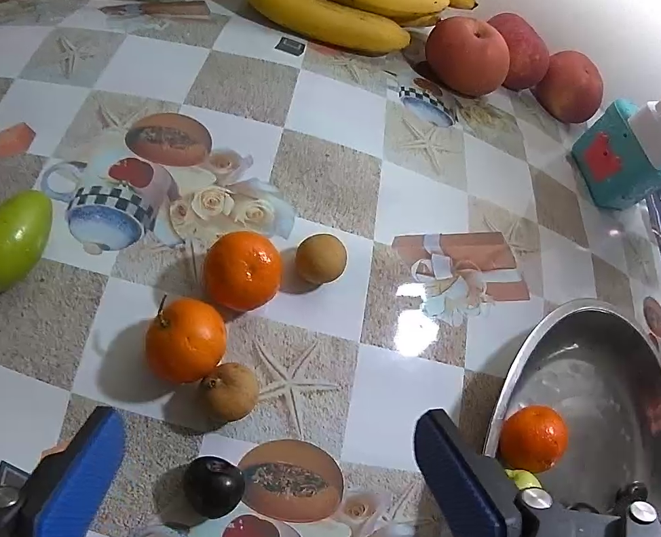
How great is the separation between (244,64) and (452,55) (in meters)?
0.17

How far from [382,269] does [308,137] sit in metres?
0.10

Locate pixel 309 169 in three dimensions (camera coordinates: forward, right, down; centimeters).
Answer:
(24.7, -1.2, -6.0)

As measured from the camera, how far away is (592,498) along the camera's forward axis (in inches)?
8.76

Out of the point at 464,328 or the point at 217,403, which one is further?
the point at 464,328

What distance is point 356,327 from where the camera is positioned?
0.710 ft

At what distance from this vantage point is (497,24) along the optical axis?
33.5cm

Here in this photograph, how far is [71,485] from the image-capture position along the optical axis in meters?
0.07

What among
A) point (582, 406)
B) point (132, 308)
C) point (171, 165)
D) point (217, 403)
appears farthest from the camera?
point (582, 406)

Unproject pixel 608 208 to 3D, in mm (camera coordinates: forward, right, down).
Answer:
(350, 283, -64)

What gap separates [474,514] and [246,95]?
0.26 meters

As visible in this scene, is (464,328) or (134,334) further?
(464,328)

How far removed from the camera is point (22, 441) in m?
0.14

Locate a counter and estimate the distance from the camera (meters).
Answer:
(383, 406), 0.204 meters

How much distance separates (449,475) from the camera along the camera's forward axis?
91 millimetres

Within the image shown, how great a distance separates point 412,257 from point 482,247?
2.25 inches

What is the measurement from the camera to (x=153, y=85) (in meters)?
0.24

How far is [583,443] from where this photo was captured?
23.6 cm
